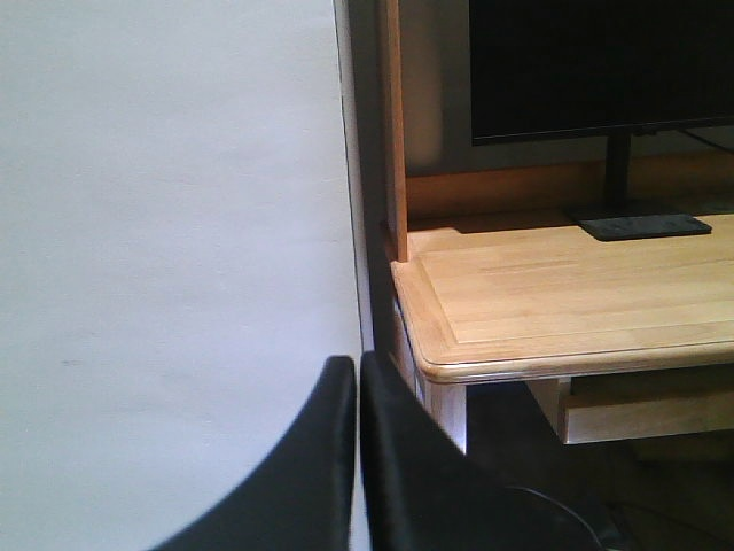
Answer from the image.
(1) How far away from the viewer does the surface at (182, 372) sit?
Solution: 0.894 metres
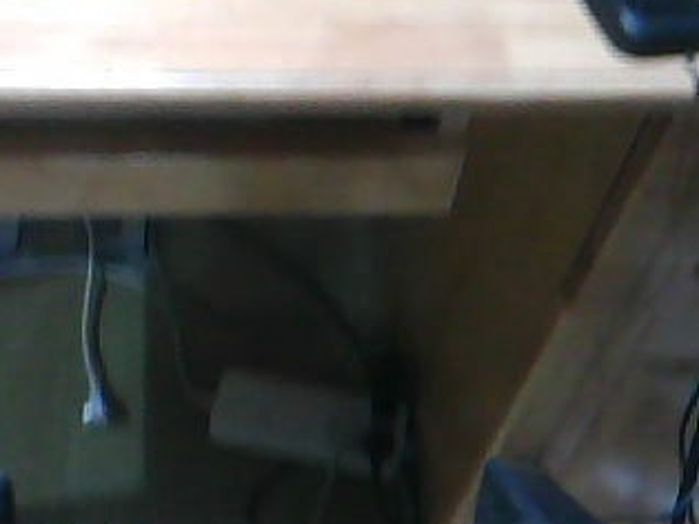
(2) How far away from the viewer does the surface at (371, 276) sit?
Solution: 1.397 metres
